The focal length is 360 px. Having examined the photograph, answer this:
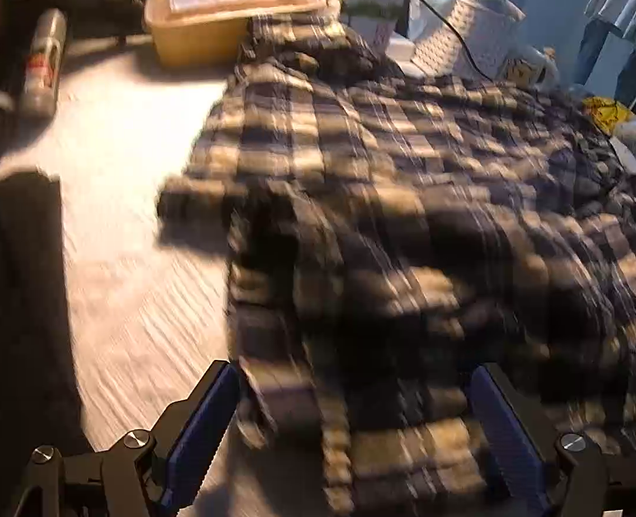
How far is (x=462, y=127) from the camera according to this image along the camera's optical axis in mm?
278

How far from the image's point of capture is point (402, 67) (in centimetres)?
39.9

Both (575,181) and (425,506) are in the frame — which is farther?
(575,181)

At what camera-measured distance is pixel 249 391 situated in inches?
4.65

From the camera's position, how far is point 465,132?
0.888 feet

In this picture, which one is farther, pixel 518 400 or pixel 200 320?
pixel 200 320

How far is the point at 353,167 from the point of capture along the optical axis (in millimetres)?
200

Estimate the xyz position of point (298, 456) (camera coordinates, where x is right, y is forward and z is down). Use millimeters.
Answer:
(-9, 119, 73)

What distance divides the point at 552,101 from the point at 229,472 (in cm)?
59.7

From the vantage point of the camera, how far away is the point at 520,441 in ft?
0.22

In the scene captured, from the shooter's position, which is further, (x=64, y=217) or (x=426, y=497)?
(x=64, y=217)

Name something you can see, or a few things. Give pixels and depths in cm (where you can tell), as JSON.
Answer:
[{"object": "spray can", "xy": [43, 61]}, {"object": "small green-and-white box", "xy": [367, 2], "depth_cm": 28.5}, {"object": "plaid pants", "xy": [446, 213], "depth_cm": 14.5}, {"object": "tan tub", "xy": [235, 20], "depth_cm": 26.3}, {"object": "white woven basket", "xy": [470, 37], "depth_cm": 35.1}, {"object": "pale table", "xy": [124, 260], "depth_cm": 15.7}]

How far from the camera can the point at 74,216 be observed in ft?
0.54

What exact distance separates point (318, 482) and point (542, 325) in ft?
0.38

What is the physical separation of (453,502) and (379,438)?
39 millimetres

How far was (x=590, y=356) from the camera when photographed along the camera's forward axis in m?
0.13

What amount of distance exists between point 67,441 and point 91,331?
0.161ft

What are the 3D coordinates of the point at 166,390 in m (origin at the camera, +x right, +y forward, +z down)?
(-0.061, 0.126, 0.051)
